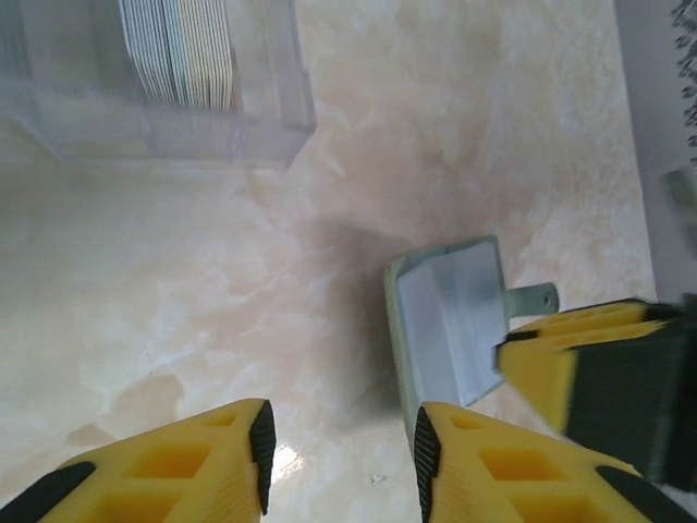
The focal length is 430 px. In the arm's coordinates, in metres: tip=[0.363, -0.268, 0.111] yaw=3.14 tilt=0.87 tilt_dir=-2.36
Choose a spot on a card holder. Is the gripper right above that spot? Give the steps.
Card holder: at (447, 323)
Spot straight below the gripper: (184, 373)
Gap right in the image: about 0.147 m
Gap up in the image: about 0.019 m
Image right, in the arm's axes = (cos(yaw), sin(yaw)) = (cos(3.14), sin(3.14)) = (-1.000, 0.002)
Image up, in the arm's axes = (-sin(yaw), cos(yaw)) = (-0.002, -1.000)
Move = gap right * image right + gap up * image up = 0.147 * (-1.000, 0.002) + 0.019 * (-0.002, -1.000) = (-0.147, -0.019) m
Goal = tip + move = (0.363, -0.268) + (-0.147, -0.019) = (0.216, -0.287) m
Length of the move = sqrt((-0.147)^2 + (-0.019)^2) = 0.148 m
Lined up (within 0.02 m)? 0.148 >= 0.02, so no
